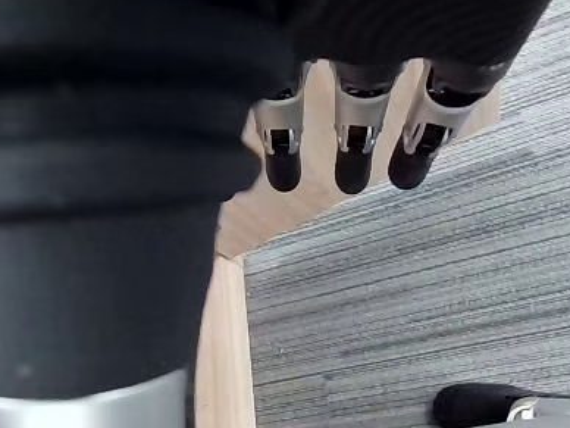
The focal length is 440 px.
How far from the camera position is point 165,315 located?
0.062 m

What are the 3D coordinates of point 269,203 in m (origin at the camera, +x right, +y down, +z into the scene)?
(-0.023, -0.014, 0.648)

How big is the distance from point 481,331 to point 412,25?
0.585m

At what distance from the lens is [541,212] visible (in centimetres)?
60.9

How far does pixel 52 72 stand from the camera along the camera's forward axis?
47mm

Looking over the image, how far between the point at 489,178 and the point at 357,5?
0.649 m

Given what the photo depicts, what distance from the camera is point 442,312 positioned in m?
0.609

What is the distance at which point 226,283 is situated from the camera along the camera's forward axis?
0.726 metres

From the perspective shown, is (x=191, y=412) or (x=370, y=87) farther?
(x=370, y=87)

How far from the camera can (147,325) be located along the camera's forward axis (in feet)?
0.195

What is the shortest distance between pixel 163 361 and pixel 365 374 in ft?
1.998

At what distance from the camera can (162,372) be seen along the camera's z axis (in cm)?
6.2

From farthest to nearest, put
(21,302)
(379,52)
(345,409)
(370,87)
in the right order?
(345,409) > (370,87) > (379,52) > (21,302)

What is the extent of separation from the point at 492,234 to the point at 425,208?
0.341 ft

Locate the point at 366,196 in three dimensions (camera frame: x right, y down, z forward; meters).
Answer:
(0.130, -0.027, 0.728)

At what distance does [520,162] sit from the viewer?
2.125ft

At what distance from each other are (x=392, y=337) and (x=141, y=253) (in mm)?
616

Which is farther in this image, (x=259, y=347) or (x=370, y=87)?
(x=259, y=347)

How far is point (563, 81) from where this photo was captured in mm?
670

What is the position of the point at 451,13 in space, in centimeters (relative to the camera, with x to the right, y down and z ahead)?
(2.7, -3.2, 7.8)

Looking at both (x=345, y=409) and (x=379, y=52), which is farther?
(x=345, y=409)

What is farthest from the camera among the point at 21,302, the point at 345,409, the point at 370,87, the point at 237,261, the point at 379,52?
the point at 237,261

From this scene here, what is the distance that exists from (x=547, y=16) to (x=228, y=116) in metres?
0.824
